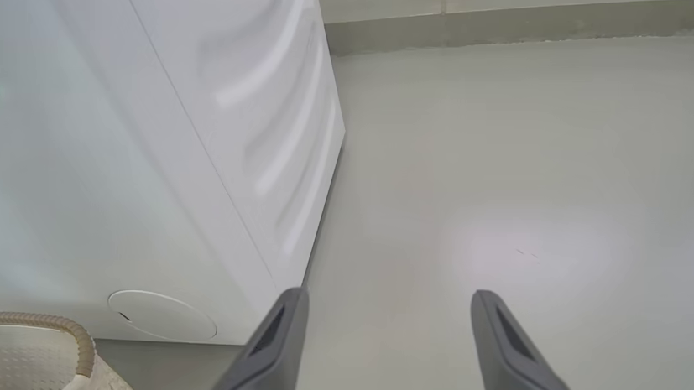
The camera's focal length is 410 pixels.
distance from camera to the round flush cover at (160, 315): 40 cm
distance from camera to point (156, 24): 26 cm
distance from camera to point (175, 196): 28 cm
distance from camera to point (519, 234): 48 cm
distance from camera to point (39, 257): 36 cm
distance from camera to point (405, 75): 81 cm
